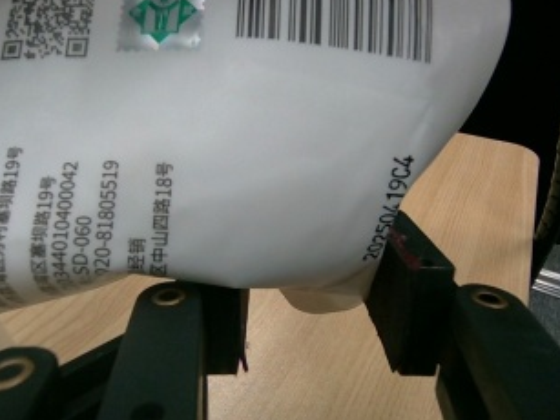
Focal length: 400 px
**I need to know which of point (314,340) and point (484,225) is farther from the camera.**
point (484,225)

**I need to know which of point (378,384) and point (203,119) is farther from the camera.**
point (378,384)

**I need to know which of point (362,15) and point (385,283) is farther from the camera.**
point (385,283)

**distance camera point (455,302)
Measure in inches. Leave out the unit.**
2.8

